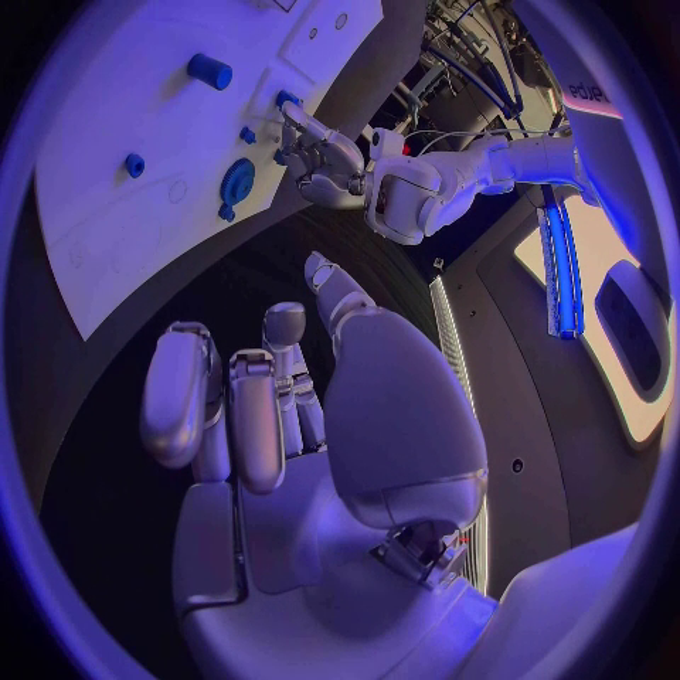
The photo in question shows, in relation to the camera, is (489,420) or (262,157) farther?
(489,420)

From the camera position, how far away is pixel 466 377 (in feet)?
5.074

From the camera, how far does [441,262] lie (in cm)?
271.2

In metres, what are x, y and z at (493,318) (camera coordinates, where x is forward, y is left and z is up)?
(1.574, -1.647, 0.182)

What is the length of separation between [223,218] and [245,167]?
7.3 cm

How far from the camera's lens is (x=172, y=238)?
17.4 centimetres

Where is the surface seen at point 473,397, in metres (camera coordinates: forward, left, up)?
(1.396, -1.227, -0.406)

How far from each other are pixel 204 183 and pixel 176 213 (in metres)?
0.045

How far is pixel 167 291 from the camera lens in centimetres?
23.4

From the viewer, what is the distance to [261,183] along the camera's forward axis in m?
0.288

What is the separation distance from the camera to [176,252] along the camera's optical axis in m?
0.196

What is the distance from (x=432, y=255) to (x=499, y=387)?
6.747ft

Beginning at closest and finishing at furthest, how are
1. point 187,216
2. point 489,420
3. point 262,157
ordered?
1. point 187,216
2. point 262,157
3. point 489,420

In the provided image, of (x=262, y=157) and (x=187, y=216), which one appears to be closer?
(x=187, y=216)

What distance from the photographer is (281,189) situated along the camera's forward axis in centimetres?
39.0

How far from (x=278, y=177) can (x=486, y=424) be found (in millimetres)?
1782

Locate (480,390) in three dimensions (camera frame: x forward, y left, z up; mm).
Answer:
(1374, -1289, -355)

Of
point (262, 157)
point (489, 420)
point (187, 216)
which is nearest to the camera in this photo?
point (187, 216)

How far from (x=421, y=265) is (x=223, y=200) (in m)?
3.193

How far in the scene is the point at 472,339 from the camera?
168.7 centimetres

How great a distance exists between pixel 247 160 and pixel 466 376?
1.986 metres

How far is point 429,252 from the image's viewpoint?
2724 millimetres
